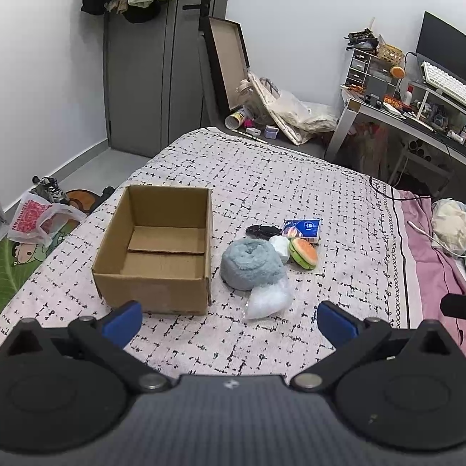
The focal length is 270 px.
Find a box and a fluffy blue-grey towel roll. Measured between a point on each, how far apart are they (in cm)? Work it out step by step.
Box: pixel (153, 257), depth ≈ 45.4 cm
Fluffy blue-grey towel roll: pixel (250, 262), depth ≈ 38.5 cm
Gap across the image ≈ 16.5 cm
Depth gap = 45.4 - 38.5 = 6.9 cm
Total distance = sqrt(gap across the image^2 + depth gap^2) = sqrt(16.5^2 + 6.9^2) = 17.9 cm
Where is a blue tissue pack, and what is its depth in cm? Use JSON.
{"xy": [308, 230], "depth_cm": 47.7}
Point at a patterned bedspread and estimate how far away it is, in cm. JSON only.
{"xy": [258, 183], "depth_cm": 66.1}
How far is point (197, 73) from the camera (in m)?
1.198
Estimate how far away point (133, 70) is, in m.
1.271
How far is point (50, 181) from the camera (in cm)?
113.1
